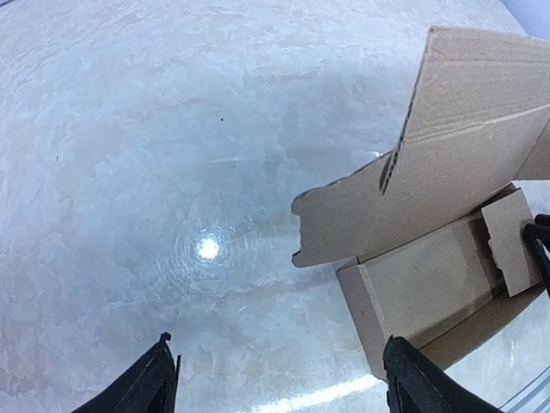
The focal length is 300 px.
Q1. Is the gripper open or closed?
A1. The gripper is open, with its two fingers spread apart.

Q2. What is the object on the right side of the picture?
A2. It is an open brown cardboard box.

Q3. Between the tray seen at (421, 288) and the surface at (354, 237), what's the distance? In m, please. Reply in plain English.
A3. The real-world distance between the tray seen at (421, 288) and the surface at (354, 237) is approximately 0.114 meters.

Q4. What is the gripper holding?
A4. The gripper at the bottom of the picture isn't holding anything.

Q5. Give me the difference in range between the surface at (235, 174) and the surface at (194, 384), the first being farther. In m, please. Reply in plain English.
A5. The additional distance from the camera to the surface at (235, 174), beyond the surface at (194, 384), is 0.054 meters.

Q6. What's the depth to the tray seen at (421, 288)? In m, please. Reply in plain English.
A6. The tray seen at (421, 288) has a depth from the camera of 0.231 meters.

